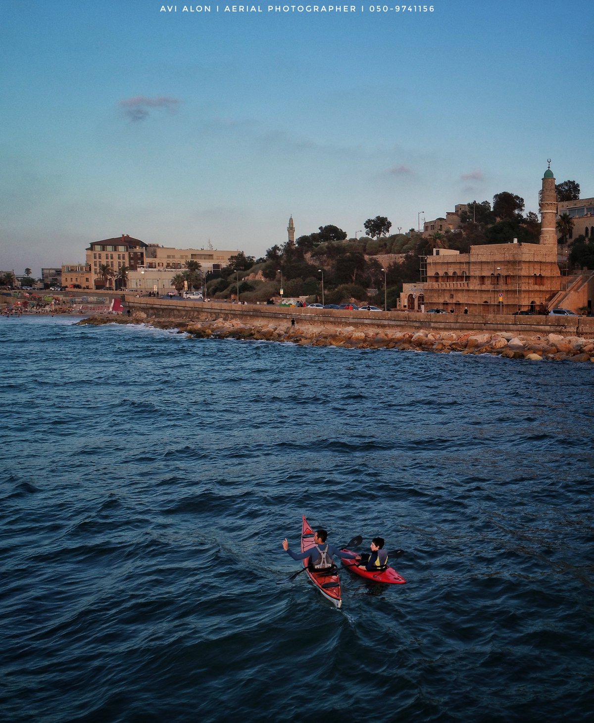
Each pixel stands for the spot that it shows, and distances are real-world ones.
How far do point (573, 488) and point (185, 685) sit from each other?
1357cm

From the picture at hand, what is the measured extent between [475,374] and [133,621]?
34215 millimetres

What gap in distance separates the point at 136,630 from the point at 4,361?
5030 cm

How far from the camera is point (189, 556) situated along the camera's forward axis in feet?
51.1

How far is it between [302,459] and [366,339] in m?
42.0

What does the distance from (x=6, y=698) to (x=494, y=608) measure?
29.8 feet

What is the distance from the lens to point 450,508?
18.2 metres

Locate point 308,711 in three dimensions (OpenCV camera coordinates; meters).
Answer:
(0.18, 5.46, 10.19)

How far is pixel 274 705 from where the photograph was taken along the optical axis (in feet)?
34.1

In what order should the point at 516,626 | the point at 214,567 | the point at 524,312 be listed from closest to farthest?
1. the point at 516,626
2. the point at 214,567
3. the point at 524,312

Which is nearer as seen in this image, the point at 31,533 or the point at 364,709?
the point at 364,709

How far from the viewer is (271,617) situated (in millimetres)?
12859

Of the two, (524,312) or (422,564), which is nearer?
(422,564)

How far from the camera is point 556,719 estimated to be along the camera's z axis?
998cm

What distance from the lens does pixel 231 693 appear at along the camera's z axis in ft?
35.4

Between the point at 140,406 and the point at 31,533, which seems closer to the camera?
the point at 31,533

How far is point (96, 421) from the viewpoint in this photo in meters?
30.3

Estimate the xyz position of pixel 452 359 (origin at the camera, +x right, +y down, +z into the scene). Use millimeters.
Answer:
(12340, -157, 51812)

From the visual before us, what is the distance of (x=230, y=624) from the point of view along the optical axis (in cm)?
1270

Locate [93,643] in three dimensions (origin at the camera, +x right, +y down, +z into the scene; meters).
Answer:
(-3.79, 5.26, 12.18)

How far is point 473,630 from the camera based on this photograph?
486 inches

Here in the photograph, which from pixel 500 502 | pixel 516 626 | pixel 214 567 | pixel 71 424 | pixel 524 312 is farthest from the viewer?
pixel 524 312

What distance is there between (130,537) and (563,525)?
11155mm
